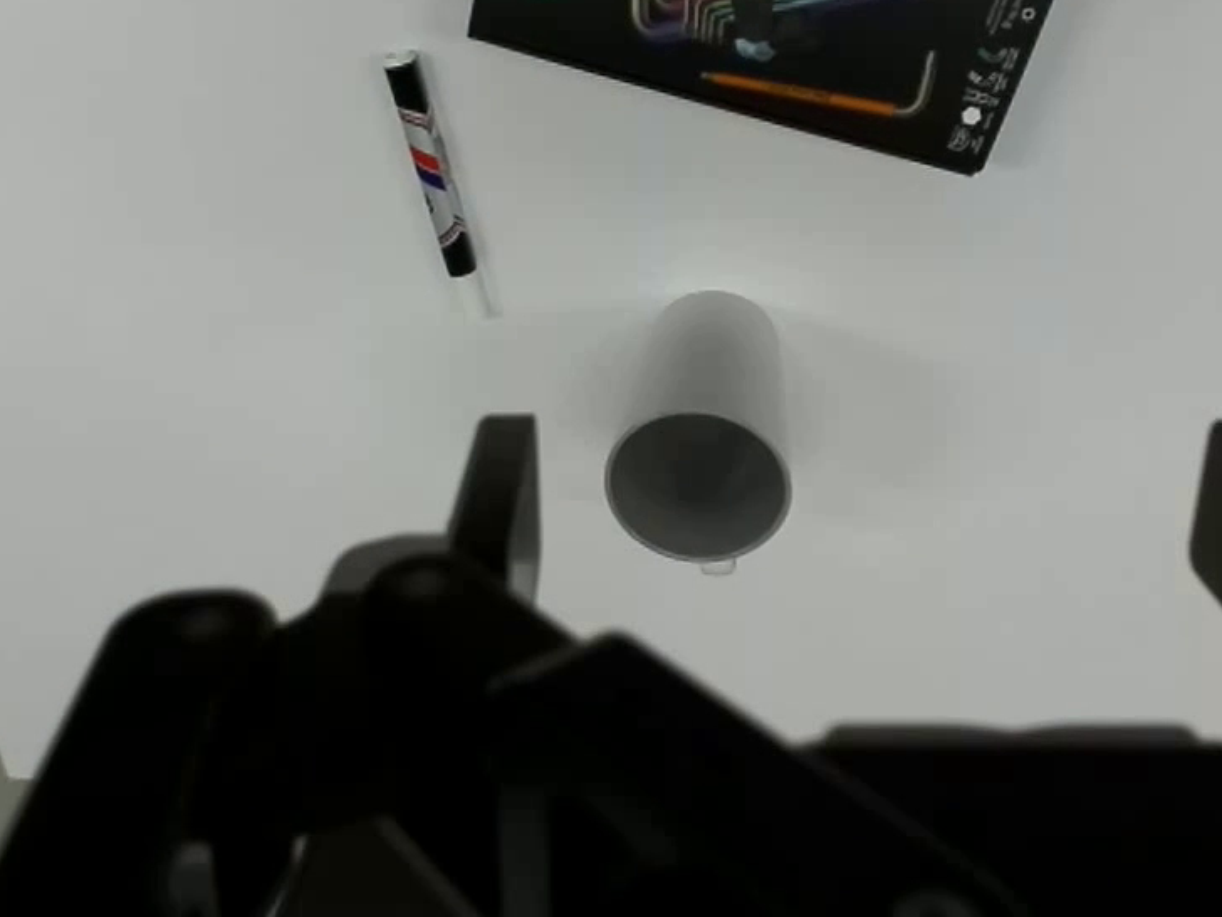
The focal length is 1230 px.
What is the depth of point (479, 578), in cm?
11.7
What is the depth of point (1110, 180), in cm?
59.3
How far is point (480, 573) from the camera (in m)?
0.12
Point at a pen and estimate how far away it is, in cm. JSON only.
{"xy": [403, 66], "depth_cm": 60.1}
